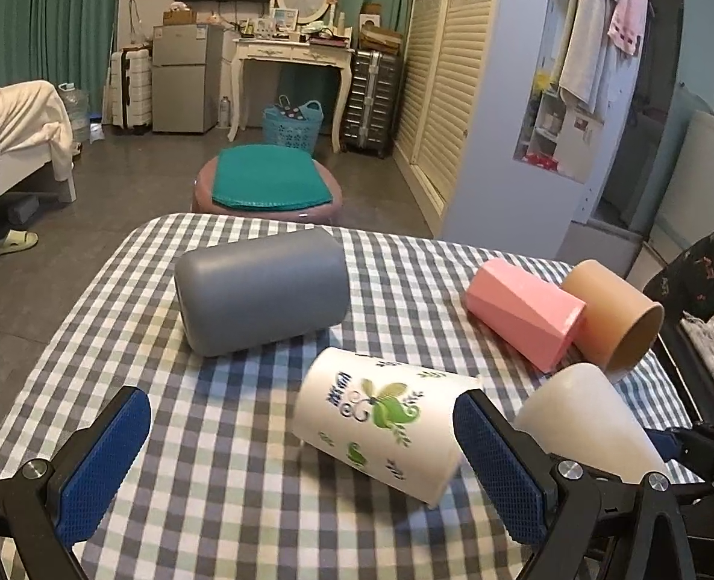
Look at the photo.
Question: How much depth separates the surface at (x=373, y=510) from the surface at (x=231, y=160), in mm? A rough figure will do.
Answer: 464

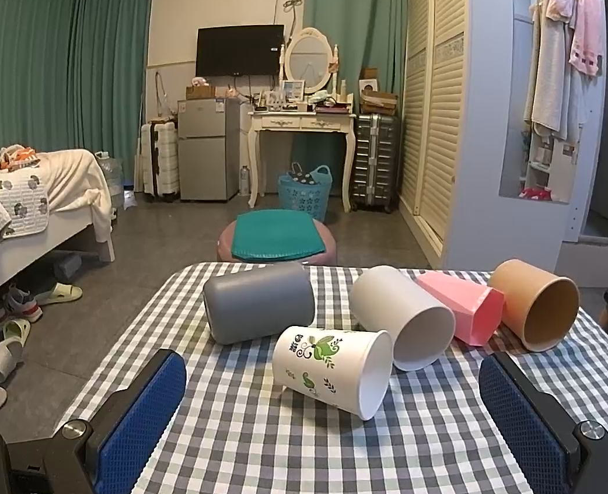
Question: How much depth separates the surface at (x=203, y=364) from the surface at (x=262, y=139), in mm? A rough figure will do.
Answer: 2384

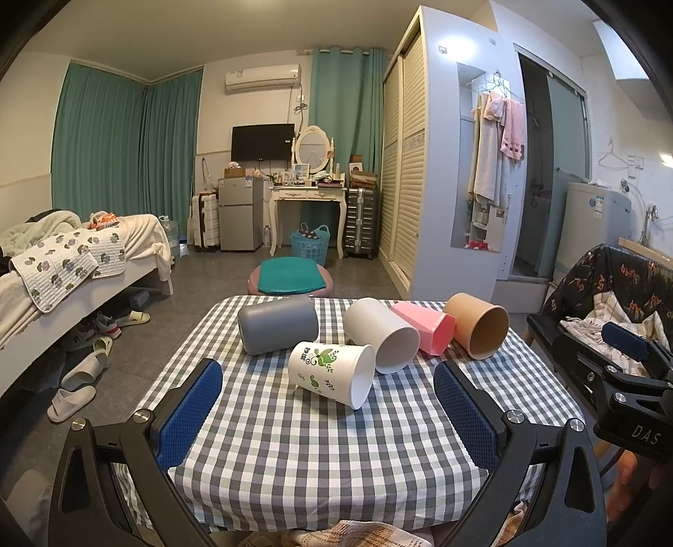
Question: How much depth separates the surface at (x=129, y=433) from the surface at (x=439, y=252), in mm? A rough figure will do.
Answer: 1347

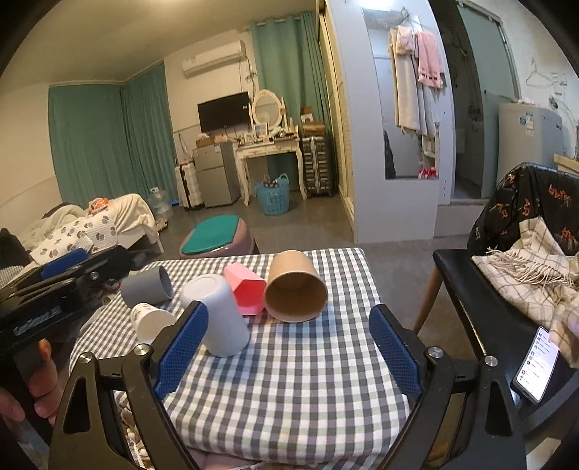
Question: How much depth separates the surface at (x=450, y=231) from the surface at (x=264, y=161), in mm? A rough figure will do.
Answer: 1252

